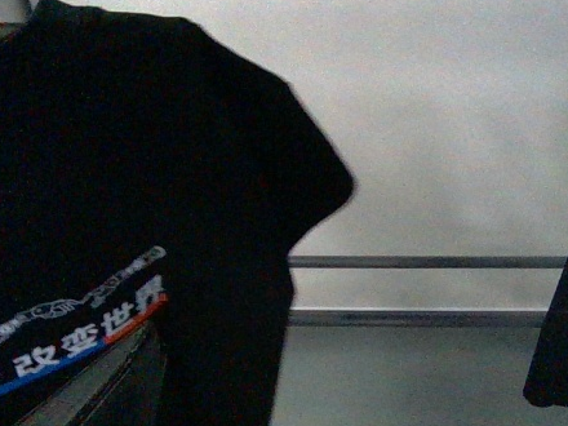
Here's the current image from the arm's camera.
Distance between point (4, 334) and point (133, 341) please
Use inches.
13.5 inches
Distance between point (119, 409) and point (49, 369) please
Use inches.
13.9 inches
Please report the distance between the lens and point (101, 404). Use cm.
7.8 centimeters
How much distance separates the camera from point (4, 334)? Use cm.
38.1 centimeters
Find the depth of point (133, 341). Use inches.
3.6 inches
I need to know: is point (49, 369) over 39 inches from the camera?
no
